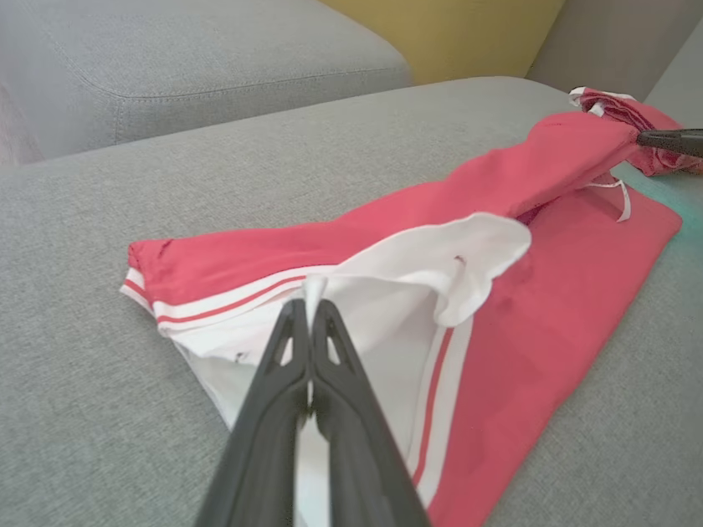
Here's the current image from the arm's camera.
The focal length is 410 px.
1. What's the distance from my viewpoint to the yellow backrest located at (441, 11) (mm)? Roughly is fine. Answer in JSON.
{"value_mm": 731}
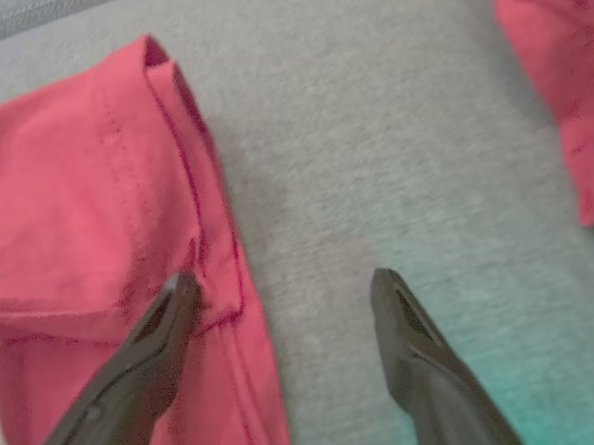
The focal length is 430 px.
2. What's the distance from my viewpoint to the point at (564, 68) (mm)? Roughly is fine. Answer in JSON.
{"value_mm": 116}
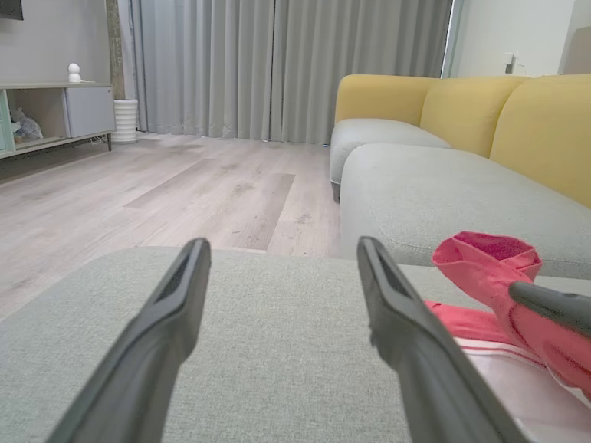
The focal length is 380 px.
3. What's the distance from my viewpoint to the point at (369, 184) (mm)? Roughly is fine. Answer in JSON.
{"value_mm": 1020}
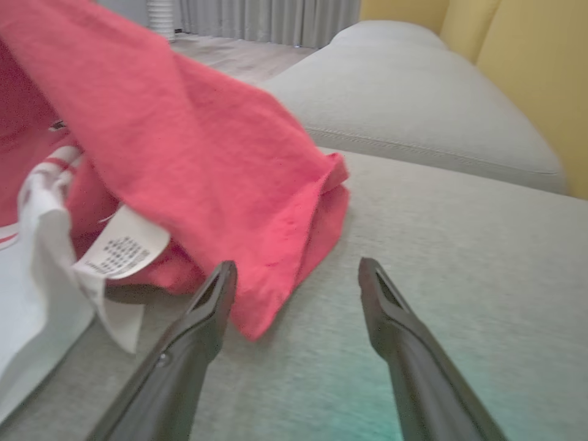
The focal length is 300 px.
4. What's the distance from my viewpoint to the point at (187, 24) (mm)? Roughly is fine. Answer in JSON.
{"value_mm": 3438}
